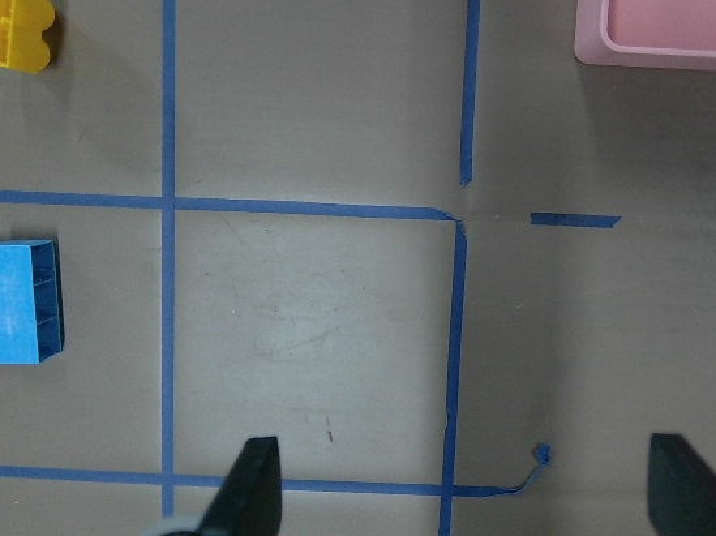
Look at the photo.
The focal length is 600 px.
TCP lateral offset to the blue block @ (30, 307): left by 31.8 cm
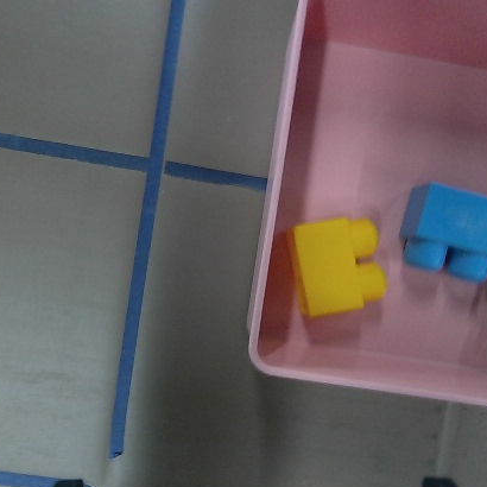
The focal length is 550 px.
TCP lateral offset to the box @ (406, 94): right by 12.5 cm
